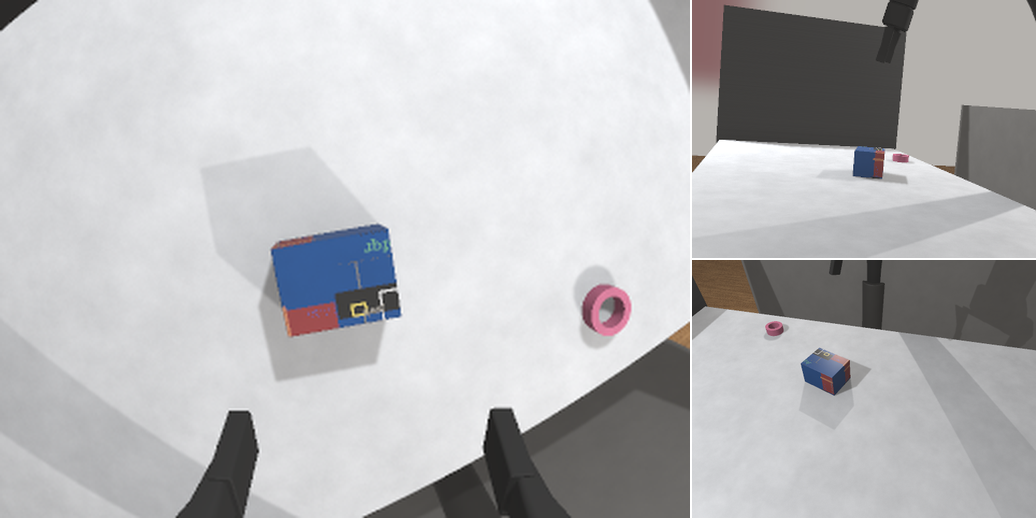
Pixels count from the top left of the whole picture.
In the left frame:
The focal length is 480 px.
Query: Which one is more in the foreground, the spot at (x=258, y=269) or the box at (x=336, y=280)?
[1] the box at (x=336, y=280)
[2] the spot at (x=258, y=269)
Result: 1
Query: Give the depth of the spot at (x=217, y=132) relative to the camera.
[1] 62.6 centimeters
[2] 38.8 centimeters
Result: 2
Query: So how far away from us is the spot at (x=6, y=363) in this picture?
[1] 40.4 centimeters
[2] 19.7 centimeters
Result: 1
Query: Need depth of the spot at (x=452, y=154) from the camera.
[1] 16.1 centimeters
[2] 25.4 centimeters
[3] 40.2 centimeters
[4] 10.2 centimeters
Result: 3
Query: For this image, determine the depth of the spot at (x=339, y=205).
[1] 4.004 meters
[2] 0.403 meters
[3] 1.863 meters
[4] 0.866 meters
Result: 2
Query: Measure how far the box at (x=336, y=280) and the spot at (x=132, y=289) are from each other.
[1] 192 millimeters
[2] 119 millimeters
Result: 1
